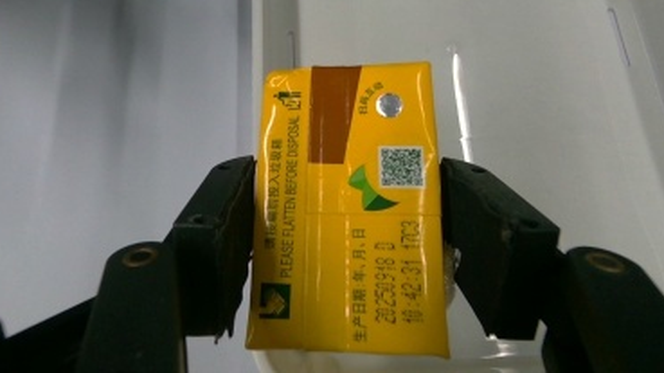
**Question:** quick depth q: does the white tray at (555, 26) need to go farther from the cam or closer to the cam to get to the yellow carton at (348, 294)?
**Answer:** closer

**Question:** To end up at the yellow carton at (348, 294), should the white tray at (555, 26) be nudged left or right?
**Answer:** left

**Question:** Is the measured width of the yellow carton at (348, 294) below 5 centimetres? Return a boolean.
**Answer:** true

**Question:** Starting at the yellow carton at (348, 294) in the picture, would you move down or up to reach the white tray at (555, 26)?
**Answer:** up

